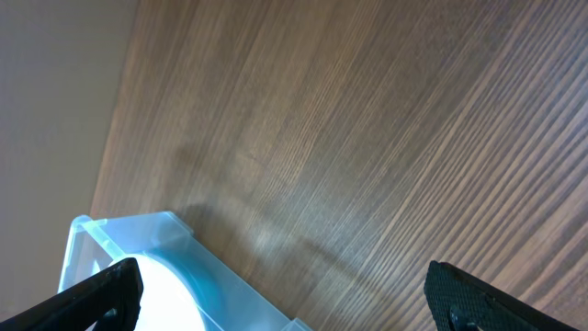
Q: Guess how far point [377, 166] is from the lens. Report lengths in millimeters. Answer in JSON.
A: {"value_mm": 327}
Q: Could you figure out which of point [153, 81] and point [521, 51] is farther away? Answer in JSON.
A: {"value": "point [153, 81]"}
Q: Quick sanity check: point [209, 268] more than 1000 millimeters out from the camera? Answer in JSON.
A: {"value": false}
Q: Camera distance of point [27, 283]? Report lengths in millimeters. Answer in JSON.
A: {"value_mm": 591}
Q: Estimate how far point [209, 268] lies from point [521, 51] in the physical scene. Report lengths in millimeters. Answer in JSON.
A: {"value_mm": 442}
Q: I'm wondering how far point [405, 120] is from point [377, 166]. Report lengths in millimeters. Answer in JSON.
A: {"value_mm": 57}
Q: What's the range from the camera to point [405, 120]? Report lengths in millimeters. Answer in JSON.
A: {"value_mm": 310}
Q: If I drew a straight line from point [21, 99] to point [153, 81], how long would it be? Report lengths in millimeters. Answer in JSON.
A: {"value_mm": 187}
